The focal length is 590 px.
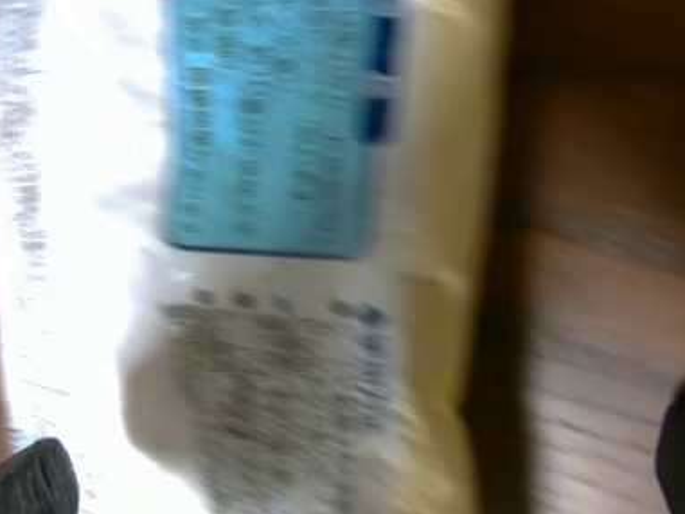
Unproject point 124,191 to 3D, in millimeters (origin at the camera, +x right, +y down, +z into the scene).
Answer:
(-35, -11, 95)

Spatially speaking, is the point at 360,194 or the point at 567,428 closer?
the point at 360,194

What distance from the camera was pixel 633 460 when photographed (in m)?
0.10

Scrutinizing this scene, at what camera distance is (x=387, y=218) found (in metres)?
0.08

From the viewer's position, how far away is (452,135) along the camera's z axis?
0.08m

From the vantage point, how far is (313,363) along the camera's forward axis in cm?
8.4

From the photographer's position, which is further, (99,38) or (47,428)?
(47,428)

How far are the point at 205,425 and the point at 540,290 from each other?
2.37 inches

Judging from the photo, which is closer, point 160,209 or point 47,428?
point 160,209

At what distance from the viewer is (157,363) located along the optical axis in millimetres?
96

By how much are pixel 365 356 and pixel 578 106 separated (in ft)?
0.17

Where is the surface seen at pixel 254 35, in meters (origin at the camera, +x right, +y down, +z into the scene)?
(-0.012, -0.031, 0.081)

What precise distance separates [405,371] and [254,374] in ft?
0.07

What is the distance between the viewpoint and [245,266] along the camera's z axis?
0.09 m

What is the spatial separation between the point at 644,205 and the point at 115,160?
0.08m

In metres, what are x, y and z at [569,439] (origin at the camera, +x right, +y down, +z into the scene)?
(0.041, 0.033, 0.103)

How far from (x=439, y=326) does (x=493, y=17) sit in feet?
0.14

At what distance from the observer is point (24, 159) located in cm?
10.8

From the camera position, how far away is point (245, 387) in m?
0.09

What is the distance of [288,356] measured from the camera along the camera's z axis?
0.279ft
